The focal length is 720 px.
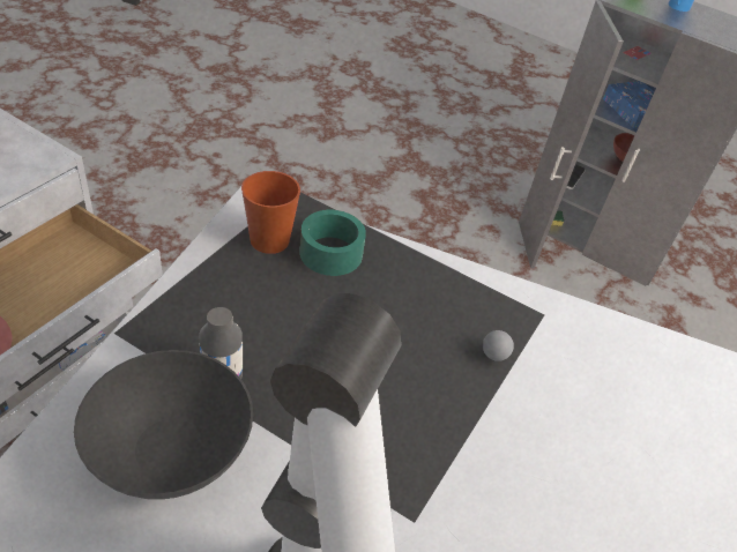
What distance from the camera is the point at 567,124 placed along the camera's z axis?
227.1cm

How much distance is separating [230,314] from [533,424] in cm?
41.8

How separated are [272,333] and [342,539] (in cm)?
55.0

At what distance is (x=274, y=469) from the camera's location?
85.1cm

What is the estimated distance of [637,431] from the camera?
0.95 m

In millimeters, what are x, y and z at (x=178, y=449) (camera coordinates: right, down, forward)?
(-225, 206, 851)

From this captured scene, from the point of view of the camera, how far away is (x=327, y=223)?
44.49 inches

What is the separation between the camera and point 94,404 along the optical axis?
827 millimetres

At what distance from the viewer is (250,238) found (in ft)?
3.66

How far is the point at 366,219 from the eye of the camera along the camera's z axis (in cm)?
262.6

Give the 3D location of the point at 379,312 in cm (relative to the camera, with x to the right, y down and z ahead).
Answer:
(0.8, 2.5, 49.1)

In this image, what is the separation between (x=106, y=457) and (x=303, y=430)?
39.3 cm

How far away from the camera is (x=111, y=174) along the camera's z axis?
263.8 centimetres

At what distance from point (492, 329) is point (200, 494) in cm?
47.3

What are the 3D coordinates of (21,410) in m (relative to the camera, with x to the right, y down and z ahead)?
(-0.869, 0.337, 1.804)

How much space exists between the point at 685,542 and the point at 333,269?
1.937ft

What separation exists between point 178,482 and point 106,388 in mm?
139

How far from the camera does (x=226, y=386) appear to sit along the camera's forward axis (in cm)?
87.2
